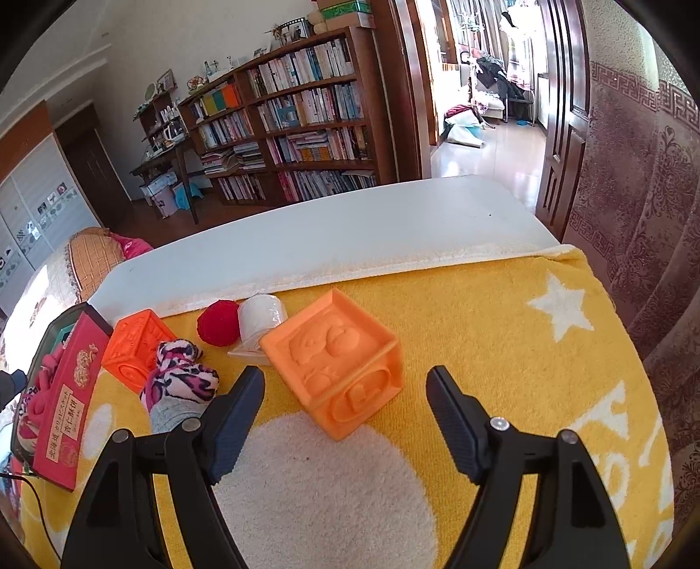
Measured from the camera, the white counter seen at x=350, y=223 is 30.3 centimeters away.
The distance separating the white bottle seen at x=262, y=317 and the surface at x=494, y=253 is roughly 19.0 centimeters.
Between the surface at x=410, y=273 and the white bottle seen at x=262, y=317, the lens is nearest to the white bottle seen at x=262, y=317.
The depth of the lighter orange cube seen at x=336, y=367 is 12.1 centimeters.
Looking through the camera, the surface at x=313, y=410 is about 10.9 centimeters away.
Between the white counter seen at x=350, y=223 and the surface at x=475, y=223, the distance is 14.3 centimeters.
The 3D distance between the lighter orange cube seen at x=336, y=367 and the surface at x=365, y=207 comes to 25.2 centimeters.
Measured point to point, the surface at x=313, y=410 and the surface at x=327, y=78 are 151.3 centimeters apart.
